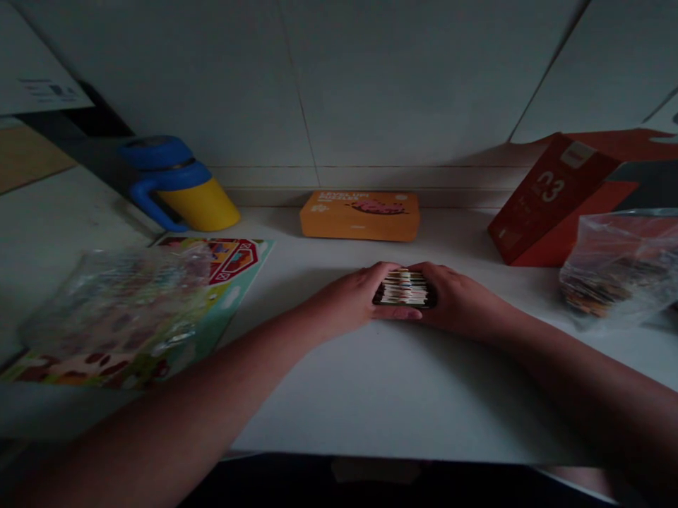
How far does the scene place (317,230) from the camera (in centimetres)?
42.6

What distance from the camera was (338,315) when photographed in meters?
0.245

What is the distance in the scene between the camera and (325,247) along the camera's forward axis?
432 mm

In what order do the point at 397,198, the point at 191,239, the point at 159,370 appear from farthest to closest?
the point at 191,239, the point at 397,198, the point at 159,370

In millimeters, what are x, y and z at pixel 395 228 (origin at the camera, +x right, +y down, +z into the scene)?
(106, -63, 395)

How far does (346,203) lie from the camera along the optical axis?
43.1cm

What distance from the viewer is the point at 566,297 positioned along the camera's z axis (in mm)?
282

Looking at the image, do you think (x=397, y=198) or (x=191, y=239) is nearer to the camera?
(x=397, y=198)

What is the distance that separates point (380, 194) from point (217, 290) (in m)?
0.381

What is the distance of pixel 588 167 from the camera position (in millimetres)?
208

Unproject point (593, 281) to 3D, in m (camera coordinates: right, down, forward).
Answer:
(0.336, 0.048, 0.253)

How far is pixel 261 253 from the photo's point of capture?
16.94 inches

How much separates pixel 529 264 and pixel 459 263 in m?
0.103

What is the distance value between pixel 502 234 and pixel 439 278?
21.7 centimetres

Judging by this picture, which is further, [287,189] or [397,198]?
[287,189]

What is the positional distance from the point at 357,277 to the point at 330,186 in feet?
1.079

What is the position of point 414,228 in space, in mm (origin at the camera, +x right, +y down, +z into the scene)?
(140, -63, 389)

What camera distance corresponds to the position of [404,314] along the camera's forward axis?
258mm

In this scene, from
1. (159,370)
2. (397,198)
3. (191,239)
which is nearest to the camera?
(159,370)

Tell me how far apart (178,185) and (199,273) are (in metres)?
0.199

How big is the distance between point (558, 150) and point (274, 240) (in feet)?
1.569

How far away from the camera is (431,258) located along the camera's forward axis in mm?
388

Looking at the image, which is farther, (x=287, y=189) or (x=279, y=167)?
(x=287, y=189)
